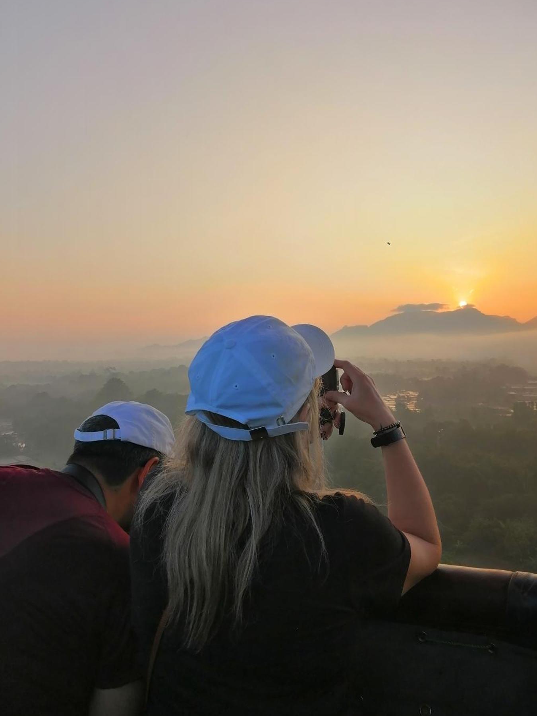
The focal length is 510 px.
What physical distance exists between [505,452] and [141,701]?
3.59 meters

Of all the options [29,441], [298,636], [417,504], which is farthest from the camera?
[29,441]

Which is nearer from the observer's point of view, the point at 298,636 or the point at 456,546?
the point at 298,636

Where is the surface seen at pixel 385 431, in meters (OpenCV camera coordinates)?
(0.28, 0.18, 1.22)

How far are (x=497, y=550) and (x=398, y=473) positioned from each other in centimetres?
256

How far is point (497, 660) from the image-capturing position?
3.74 ft

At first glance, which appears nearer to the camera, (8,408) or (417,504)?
(417,504)

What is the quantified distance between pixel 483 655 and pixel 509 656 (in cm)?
5

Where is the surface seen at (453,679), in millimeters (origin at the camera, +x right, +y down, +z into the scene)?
(417, 726, 1164)

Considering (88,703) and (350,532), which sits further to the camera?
(88,703)

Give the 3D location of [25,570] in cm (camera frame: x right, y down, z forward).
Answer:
(-53, 46, 112)

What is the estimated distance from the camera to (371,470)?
3.26 meters

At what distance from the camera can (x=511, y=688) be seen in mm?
1107

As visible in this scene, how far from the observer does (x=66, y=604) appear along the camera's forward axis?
1.11 metres

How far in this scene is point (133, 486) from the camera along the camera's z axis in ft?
4.82

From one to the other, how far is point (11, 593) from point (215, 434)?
61cm

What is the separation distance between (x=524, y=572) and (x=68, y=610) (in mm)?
1069

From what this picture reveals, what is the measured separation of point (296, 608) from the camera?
85cm

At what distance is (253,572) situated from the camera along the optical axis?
2.78 ft

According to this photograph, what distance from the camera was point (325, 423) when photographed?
4.17 ft

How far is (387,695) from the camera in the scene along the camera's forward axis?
1211mm

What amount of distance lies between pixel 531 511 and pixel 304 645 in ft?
10.3

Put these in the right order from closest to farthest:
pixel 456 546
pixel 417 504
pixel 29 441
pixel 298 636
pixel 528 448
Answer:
pixel 298 636
pixel 417 504
pixel 456 546
pixel 528 448
pixel 29 441
